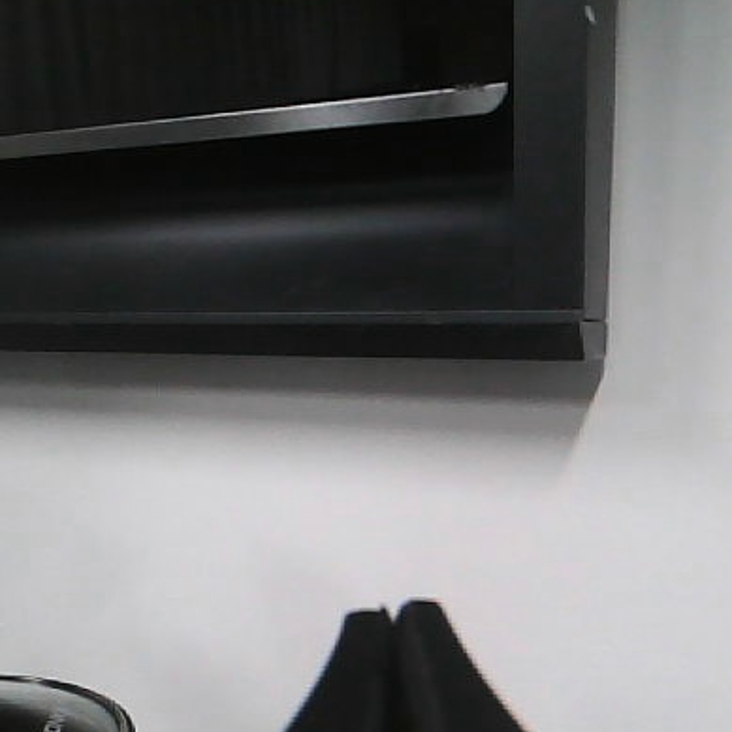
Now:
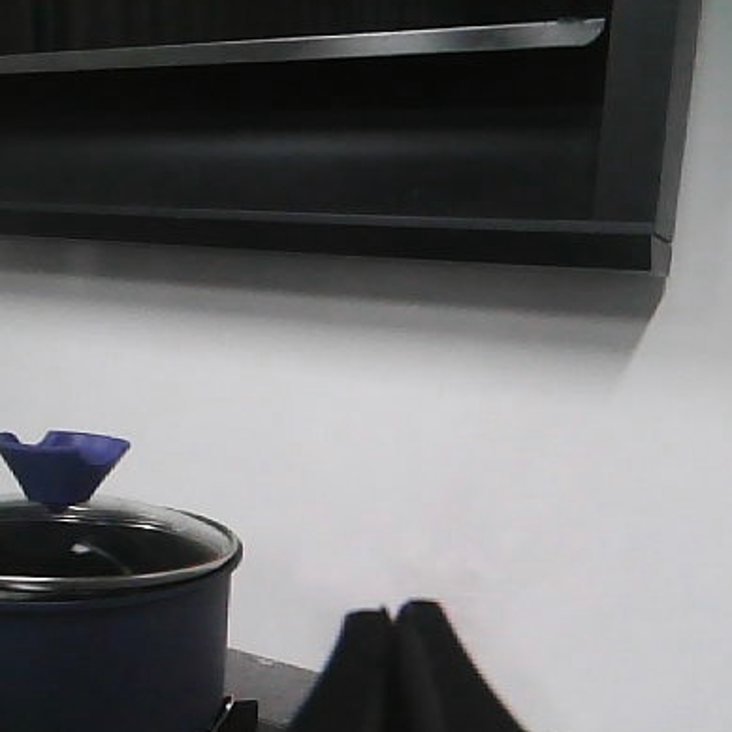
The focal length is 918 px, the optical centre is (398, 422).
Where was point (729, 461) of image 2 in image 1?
[691, 555]
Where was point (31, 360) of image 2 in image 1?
out of view
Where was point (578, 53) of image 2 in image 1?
[482, 122]
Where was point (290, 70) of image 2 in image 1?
[171, 157]
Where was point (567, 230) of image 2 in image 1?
[487, 322]
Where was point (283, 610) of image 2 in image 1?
out of view
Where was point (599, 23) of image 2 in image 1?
[500, 88]
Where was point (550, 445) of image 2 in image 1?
[496, 546]
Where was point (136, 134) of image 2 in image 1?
[14, 233]
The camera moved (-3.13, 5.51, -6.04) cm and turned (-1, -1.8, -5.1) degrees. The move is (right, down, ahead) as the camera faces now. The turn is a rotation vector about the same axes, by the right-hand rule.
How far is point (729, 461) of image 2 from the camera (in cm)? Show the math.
In image 1: (691, 555)
Lens distortion: small
With the camera's turn undone = (691, 555) rotated by (1, 1.8, 5.1) degrees = (710, 567)
Parallax in y = 567 − 461 = 106 px
Pixels from centre = 567 − 422 = 145 px
Depth = (focal length × move down − pixels from centre × move ahead) ÷ parallax = (918 × 5.51 − 145 × (-6.04)) ÷ 106 = (5058.18 − (-875.8)) ÷ 106 = 5933.98 ÷ 106 = 56.0 cm
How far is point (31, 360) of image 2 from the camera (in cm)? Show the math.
In image 1: out of view, so can't triangulate
Depth by eye ≈ 80.5 cm
